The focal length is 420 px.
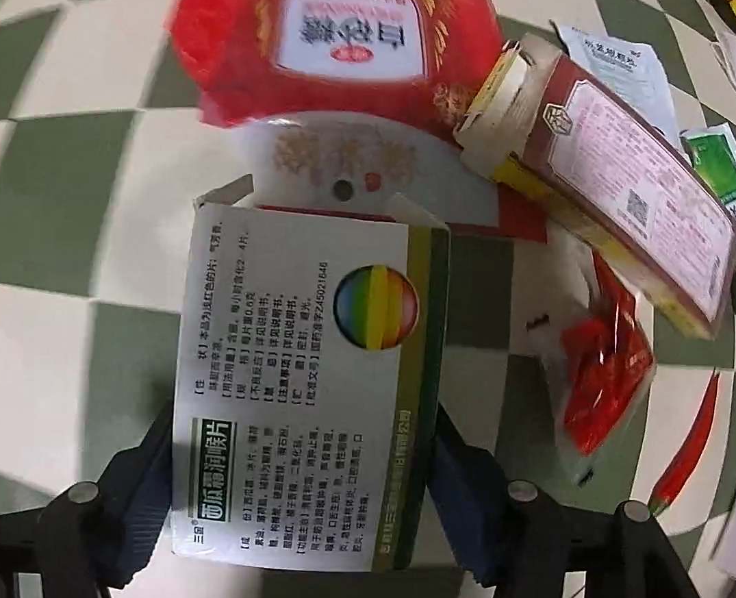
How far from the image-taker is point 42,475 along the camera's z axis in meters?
0.114

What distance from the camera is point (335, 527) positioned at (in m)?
0.086

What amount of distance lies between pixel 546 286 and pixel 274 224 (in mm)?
101

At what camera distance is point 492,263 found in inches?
5.58

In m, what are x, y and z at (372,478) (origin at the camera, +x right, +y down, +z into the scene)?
(0.002, 0.040, 0.089)

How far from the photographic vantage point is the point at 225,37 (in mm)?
142

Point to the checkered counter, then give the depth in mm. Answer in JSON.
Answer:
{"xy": [37, 243], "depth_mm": 124}

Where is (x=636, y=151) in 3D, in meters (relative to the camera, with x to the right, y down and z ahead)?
(0.116, -0.060, 0.142)

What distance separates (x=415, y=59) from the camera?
148 millimetres

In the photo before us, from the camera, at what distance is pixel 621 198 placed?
0.454 ft

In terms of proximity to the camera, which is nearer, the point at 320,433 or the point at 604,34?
the point at 320,433

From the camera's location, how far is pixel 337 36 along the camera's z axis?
0.146m

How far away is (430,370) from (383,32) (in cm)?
13.7

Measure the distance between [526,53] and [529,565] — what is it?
171 mm

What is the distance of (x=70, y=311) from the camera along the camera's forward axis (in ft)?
0.403

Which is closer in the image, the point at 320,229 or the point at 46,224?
the point at 320,229

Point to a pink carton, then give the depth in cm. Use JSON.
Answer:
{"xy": [632, 169], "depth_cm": 14.1}

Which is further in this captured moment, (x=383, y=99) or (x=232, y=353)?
(x=383, y=99)

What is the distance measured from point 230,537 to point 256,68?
15.7cm

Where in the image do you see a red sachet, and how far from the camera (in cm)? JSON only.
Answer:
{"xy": [602, 373], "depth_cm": 13.2}
